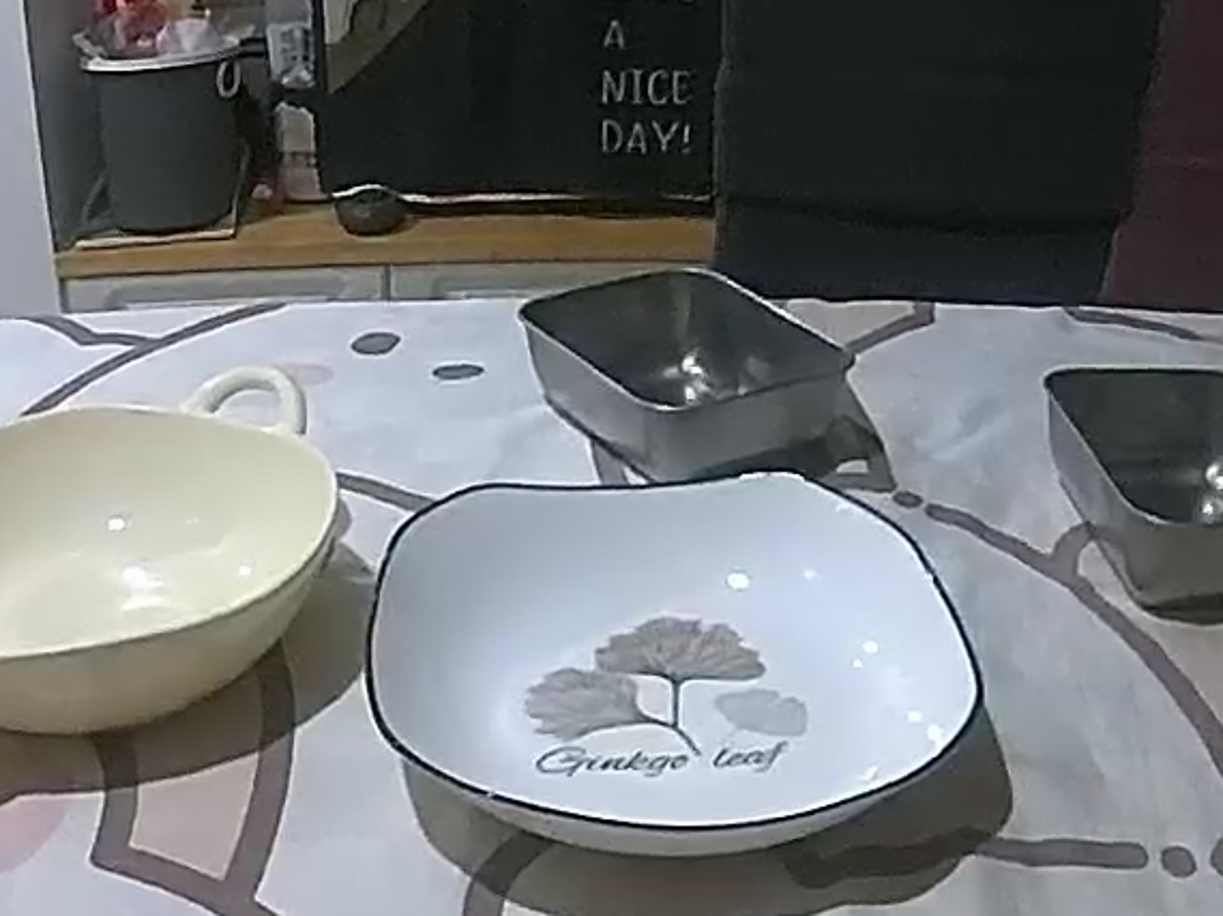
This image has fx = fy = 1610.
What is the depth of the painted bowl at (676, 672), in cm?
52.0
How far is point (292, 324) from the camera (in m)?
0.808
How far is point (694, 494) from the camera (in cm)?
59.3
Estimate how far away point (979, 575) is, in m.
0.615
